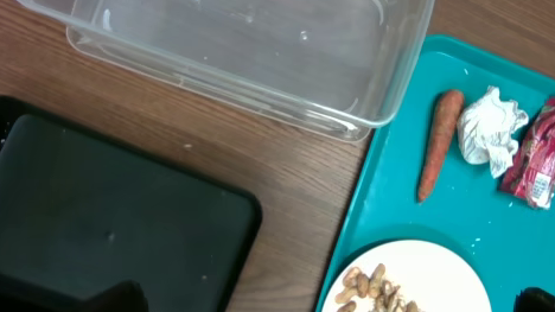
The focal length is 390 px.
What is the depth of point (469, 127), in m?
0.392
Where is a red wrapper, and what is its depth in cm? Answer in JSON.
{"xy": [529, 182], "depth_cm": 42.2}
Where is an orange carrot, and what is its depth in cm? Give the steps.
Position in the image: (453, 99)
Edge pixels: (421, 201), (454, 90)
Size in the image = √((454 − 421)² + (201 − 90)²) = 116 px
Actual size ≈ 12.4 cm
Distance from the camera = focal length × actual size / size in the image = 390 × 12.4 / 116 = 41.7 cm
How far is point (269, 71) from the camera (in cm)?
40.8
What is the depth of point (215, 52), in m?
0.401
